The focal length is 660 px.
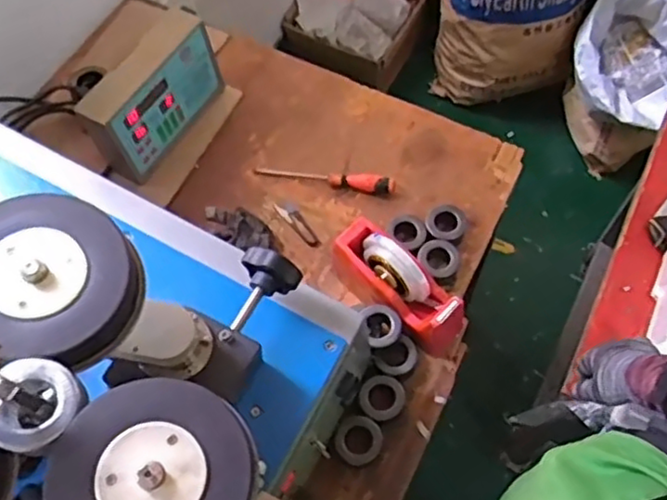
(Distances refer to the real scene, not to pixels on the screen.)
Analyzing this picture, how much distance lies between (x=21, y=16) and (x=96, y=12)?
0.526 feet

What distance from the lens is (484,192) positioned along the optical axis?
3.412 ft

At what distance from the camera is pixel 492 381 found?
5.201 feet

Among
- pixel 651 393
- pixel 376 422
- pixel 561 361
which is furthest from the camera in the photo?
pixel 561 361

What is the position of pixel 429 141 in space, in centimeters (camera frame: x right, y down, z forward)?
(15.9, -17.7, 107.1)

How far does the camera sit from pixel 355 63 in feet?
5.843

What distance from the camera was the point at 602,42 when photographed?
1656 mm

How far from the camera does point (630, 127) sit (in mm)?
1559

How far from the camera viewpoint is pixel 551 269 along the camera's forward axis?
65.25 inches

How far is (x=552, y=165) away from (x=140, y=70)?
3.927 feet

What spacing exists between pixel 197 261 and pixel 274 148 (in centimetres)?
36.6

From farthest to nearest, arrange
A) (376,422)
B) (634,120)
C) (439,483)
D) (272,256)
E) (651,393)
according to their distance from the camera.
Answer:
(634,120)
(439,483)
(376,422)
(272,256)
(651,393)

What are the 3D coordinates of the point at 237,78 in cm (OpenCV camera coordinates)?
(-16.1, -29.1, 114.7)

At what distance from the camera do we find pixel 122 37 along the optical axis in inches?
47.29

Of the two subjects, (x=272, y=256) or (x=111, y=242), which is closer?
(x=111, y=242)

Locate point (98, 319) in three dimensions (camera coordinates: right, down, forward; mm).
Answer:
(-173, 52, 508)

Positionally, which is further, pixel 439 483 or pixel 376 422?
pixel 439 483

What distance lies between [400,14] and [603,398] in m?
1.388

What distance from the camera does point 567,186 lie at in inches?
68.84

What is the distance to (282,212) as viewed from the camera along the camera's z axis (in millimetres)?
1032

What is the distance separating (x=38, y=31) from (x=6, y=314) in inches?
29.09

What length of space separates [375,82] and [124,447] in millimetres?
1475

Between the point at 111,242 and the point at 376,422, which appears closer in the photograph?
the point at 111,242
